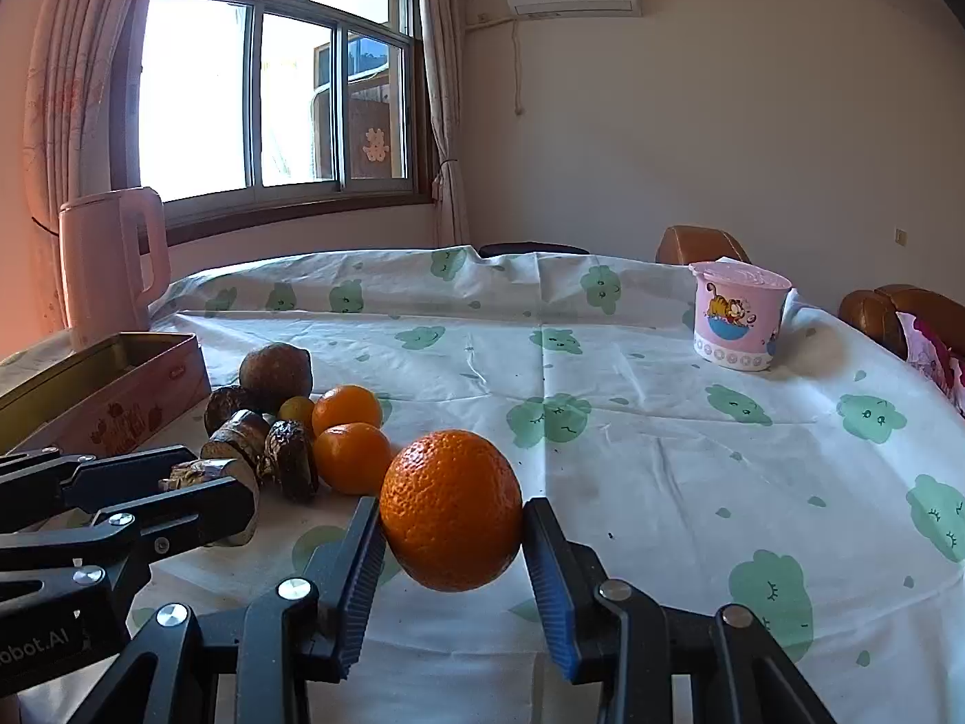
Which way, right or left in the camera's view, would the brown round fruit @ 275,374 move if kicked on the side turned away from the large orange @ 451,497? right
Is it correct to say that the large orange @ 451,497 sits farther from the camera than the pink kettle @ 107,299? no
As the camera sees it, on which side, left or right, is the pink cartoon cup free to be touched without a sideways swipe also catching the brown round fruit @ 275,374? right
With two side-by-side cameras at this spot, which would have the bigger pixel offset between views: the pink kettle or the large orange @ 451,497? the large orange
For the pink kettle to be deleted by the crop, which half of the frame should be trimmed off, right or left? left
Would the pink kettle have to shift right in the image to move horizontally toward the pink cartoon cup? yes
